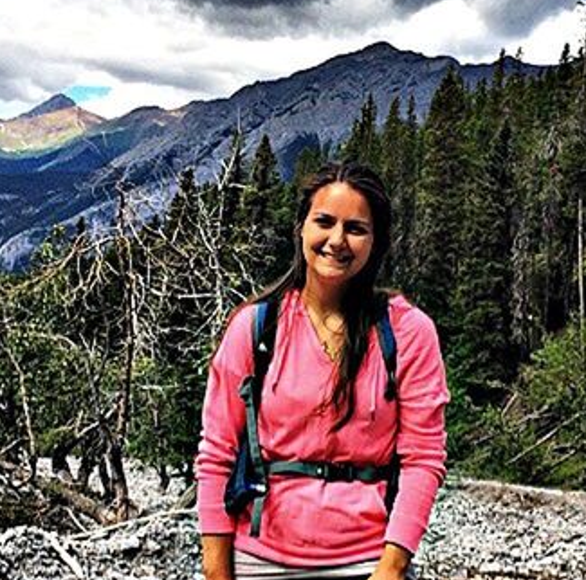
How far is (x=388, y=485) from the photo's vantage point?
2913mm

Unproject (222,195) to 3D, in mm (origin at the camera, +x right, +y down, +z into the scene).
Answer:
(-946, -1276, 12902)

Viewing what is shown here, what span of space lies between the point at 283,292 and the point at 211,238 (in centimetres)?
987

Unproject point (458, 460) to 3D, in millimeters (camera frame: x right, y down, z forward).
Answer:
(6120, 6283, 34178)

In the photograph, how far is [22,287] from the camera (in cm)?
1299

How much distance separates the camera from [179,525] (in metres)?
12.6

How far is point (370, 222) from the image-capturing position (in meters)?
3.02

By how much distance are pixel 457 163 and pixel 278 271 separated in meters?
25.0

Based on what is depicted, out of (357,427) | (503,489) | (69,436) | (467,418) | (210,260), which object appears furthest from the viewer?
(467,418)

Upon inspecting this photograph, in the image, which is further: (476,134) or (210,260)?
(476,134)

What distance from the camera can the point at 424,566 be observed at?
11.9m

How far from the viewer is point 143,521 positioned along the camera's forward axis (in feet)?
39.4

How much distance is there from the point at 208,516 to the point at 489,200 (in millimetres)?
49810

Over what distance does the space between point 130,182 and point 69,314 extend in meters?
2.81

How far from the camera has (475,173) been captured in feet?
190

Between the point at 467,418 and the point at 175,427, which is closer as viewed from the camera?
the point at 175,427

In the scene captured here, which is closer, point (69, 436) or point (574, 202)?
point (69, 436)

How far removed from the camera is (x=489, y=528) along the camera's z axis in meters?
25.5

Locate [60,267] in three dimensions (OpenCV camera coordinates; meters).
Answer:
(-2.93, -0.28, 12.03)

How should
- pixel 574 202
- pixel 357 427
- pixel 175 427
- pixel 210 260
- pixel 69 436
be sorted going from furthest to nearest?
pixel 574 202 > pixel 175 427 > pixel 69 436 > pixel 210 260 > pixel 357 427

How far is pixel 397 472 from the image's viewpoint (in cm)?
292

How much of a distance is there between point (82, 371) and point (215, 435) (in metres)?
12.1

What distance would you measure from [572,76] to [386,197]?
7520 centimetres
